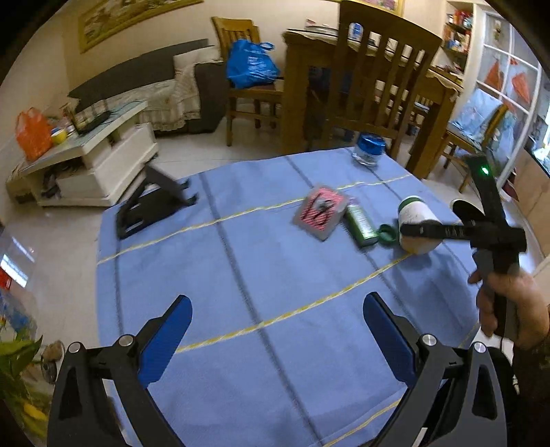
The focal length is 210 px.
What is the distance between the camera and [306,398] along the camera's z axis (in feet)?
0.53

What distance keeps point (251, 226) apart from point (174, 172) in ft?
3.54

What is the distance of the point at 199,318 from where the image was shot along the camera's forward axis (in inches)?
8.18

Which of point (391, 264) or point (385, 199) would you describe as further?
point (385, 199)

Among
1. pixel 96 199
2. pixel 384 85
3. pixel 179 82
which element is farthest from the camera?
pixel 179 82

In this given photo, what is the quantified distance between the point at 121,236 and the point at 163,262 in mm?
103

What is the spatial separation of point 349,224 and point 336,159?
187 millimetres

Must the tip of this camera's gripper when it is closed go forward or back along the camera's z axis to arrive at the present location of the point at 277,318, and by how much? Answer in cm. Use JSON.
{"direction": "forward", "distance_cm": 8.4}

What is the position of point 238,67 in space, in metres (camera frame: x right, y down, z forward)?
(-0.211, -0.960, 0.893)

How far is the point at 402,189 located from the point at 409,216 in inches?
6.59

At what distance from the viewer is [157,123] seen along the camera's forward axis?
1.29 m

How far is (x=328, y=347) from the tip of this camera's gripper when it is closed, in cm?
11.7

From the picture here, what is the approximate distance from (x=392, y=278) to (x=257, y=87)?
118.8 centimetres

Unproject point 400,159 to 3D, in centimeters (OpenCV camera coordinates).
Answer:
(99.0, -61.8, 137.7)

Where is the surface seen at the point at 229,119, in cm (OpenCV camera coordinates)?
(-29.7, -75.8, 118.2)

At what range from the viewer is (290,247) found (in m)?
0.27

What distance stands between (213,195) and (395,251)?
295 mm

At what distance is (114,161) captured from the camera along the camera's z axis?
85.7 cm

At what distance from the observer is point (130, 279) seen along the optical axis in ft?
0.75

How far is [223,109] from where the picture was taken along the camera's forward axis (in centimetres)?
146.4

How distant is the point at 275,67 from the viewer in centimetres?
100.9

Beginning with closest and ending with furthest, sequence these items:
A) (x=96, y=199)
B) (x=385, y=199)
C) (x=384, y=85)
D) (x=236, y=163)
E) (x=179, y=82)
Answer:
1. (x=385, y=199)
2. (x=236, y=163)
3. (x=384, y=85)
4. (x=96, y=199)
5. (x=179, y=82)

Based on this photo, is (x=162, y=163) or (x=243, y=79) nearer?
(x=243, y=79)

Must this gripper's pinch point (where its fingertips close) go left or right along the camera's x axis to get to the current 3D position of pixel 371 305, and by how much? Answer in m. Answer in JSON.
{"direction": "right", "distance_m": 0.050}

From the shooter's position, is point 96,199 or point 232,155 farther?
point 232,155

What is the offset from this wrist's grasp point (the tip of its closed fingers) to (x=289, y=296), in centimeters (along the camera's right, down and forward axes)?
(1.5, 3.1, 10.0)

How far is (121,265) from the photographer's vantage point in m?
0.24
